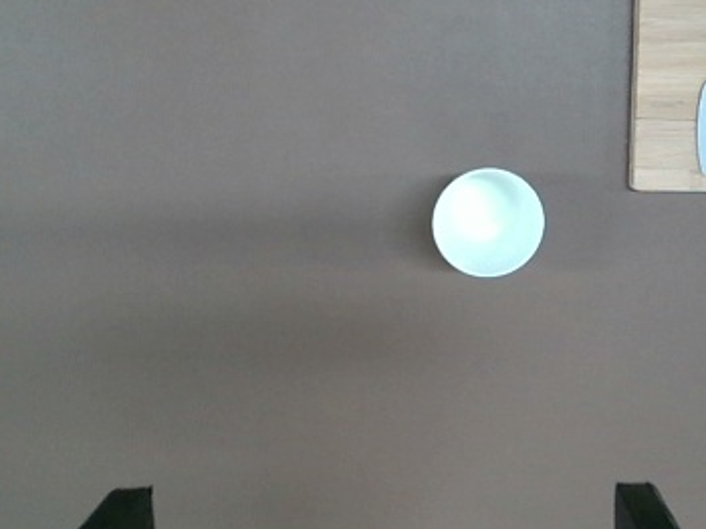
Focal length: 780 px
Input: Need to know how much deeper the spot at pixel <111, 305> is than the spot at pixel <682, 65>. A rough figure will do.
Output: About 107 mm
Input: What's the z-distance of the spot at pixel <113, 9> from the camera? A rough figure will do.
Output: About 616 mm
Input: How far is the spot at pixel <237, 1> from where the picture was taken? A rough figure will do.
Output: About 603 mm
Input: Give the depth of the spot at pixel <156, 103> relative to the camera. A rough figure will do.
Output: About 627 mm
